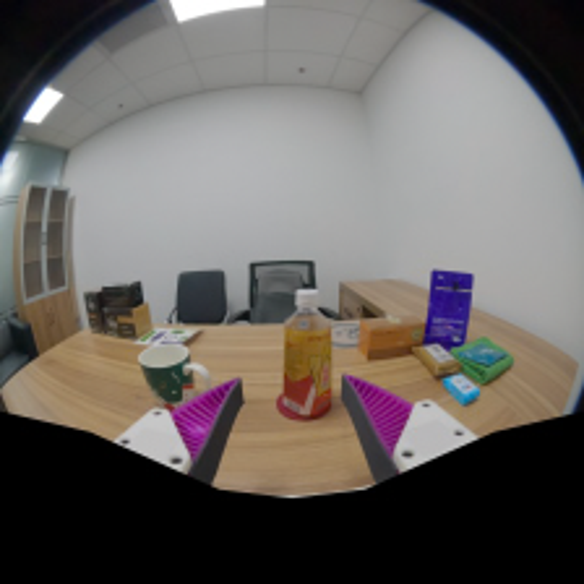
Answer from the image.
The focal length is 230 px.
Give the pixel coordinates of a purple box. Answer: 452,308
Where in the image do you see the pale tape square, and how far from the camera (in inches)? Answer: no pale tape square in view
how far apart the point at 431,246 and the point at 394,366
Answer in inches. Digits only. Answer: 40.2
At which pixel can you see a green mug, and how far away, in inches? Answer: 168,371, 10.7 in
